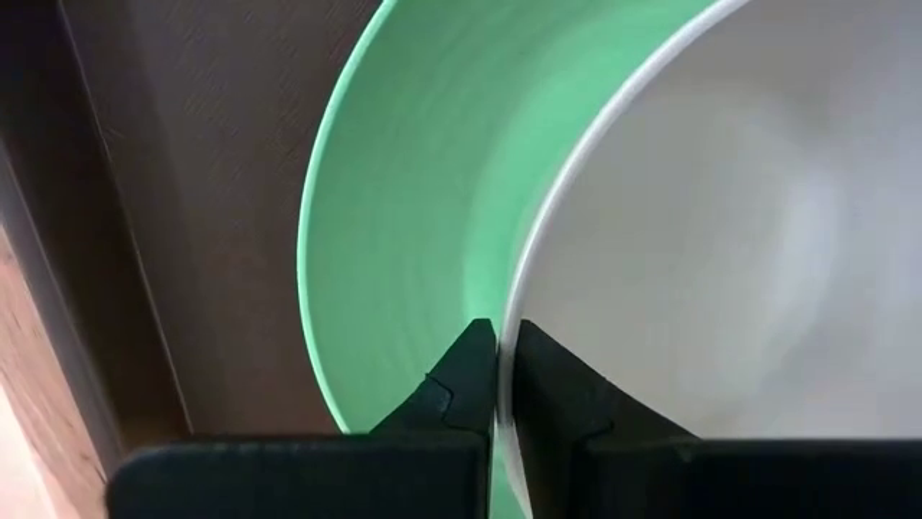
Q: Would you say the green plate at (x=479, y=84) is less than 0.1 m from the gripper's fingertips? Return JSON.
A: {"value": true}
